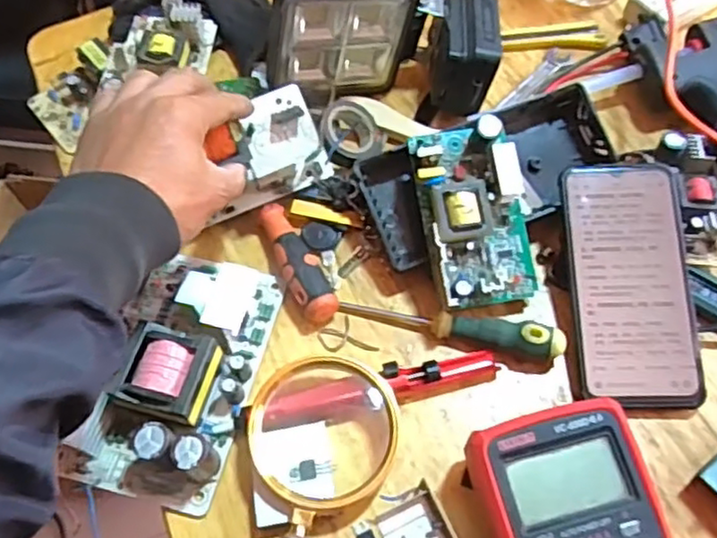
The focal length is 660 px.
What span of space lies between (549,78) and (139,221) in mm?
364

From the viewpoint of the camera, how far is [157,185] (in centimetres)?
36.5

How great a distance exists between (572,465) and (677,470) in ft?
0.297

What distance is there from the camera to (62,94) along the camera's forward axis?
56.2 centimetres

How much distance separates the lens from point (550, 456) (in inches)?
14.50

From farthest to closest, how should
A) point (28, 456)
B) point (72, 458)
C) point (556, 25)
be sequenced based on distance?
1. point (556, 25)
2. point (72, 458)
3. point (28, 456)

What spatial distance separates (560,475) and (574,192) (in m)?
0.193

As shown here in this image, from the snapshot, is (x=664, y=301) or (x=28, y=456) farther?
(x=664, y=301)

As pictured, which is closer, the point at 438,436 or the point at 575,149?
the point at 438,436

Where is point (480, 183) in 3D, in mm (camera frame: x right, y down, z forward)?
(81, -58, 442)

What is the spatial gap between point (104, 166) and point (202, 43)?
21.0cm

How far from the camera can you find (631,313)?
1.429 feet

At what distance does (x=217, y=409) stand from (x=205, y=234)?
0.136 meters

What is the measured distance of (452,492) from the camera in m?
0.407

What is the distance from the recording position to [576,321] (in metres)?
0.437

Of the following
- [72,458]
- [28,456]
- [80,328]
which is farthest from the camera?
[72,458]

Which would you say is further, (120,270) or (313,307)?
(313,307)

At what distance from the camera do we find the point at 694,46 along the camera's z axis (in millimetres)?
525

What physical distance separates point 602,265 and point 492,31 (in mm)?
191

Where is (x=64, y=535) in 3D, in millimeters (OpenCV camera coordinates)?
(-406, 368, 919)

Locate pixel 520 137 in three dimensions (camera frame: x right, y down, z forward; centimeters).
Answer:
(12.4, -10.1, 50.5)

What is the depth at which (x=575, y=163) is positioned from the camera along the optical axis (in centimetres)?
49.4

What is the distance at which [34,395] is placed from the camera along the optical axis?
0.264m
